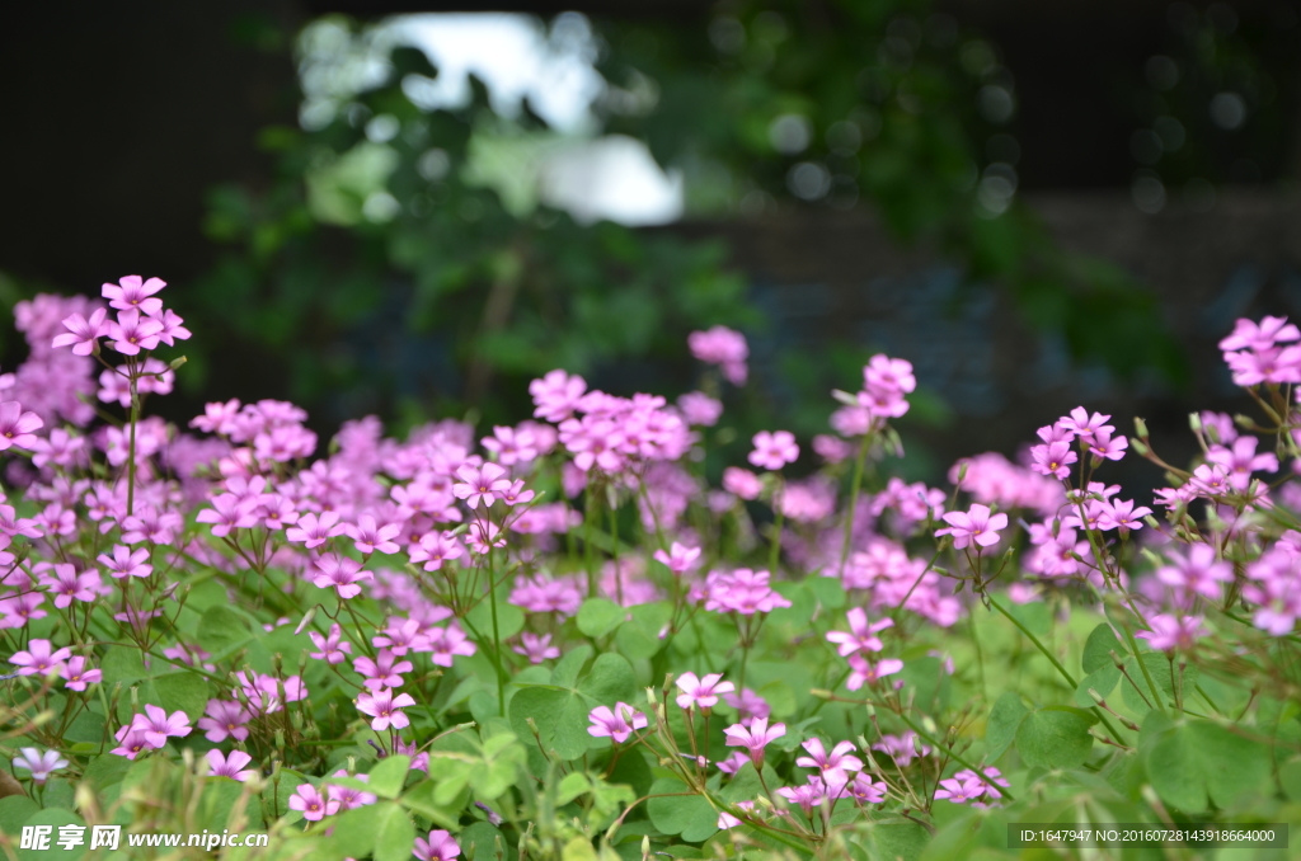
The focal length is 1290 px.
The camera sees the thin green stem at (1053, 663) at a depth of 39 cm.
